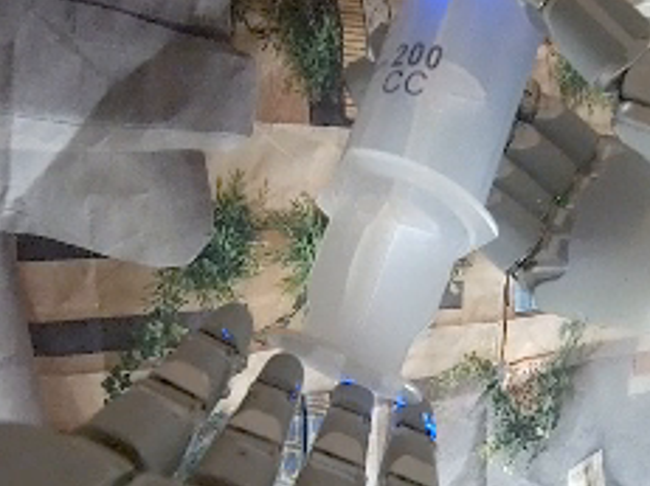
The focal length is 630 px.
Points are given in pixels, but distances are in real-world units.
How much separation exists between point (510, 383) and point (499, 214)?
2.025ft

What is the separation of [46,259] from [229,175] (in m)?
0.173

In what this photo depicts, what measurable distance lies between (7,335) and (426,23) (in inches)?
19.47

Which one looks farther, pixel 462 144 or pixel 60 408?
pixel 60 408

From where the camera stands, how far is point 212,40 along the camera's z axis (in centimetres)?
61.1

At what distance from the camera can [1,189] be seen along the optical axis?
55.7cm

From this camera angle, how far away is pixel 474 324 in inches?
30.12

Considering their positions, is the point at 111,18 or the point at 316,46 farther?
the point at 316,46

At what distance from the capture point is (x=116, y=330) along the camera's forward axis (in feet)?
1.904

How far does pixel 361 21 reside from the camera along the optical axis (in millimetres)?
678

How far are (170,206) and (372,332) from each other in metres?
0.459

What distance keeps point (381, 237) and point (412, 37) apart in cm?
6.2

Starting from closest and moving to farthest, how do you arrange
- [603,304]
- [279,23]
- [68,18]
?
[603,304] → [68,18] → [279,23]

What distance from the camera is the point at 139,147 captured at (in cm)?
59.0

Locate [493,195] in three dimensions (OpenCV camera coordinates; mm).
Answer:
(65, -16, 244)

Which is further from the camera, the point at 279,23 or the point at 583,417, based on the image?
the point at 583,417

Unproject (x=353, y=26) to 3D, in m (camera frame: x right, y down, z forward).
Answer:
(0.032, -0.192, 0.672)

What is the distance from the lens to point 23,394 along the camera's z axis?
0.568m

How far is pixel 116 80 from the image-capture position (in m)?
0.595

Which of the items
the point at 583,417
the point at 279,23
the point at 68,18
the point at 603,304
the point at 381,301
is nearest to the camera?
the point at 381,301

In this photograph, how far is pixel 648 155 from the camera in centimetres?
18.9

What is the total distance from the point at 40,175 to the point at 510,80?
0.478 m

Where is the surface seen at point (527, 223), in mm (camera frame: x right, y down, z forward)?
(78, -6, 241)
